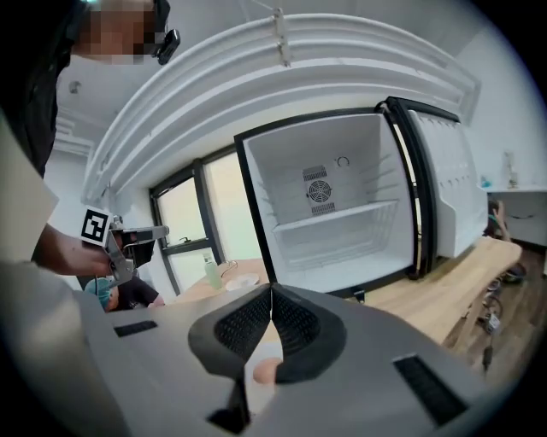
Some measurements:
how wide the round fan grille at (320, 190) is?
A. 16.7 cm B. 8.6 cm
B

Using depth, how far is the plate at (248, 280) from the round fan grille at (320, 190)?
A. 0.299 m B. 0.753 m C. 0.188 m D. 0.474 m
D

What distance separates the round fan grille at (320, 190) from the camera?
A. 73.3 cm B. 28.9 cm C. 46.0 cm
C

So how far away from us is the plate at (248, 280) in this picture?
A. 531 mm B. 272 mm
A

